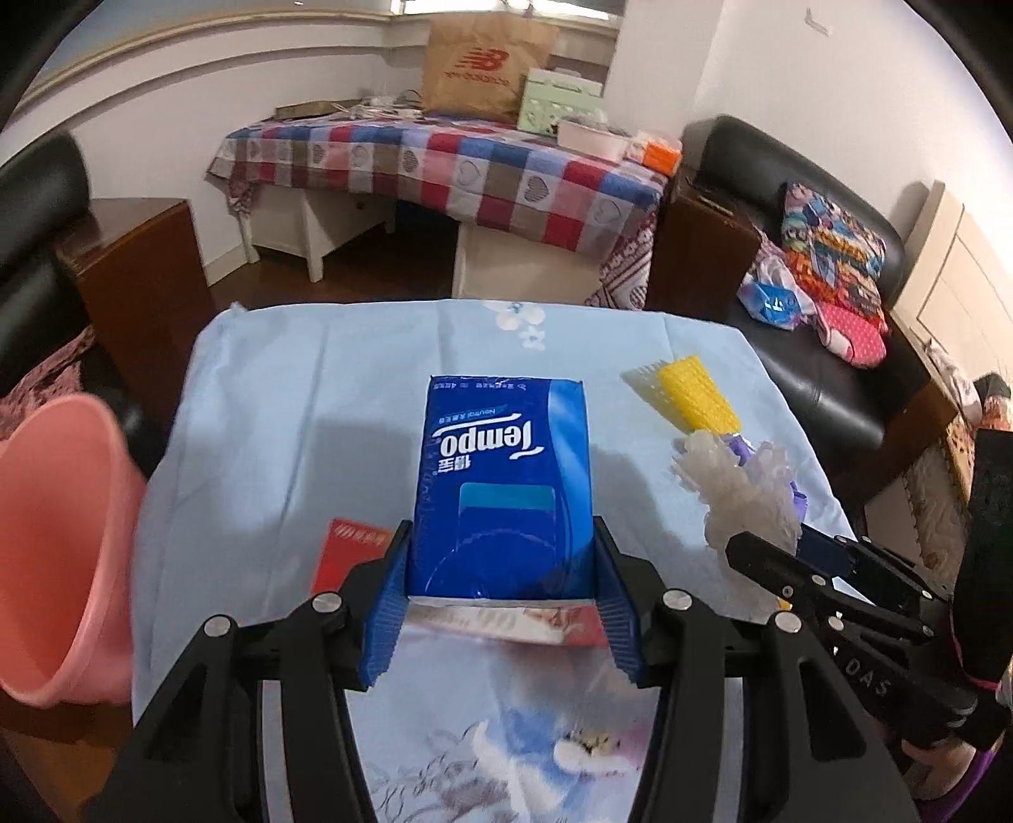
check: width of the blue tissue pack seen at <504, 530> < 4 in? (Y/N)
Y.

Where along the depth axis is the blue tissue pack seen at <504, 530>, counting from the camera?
0.105 m.

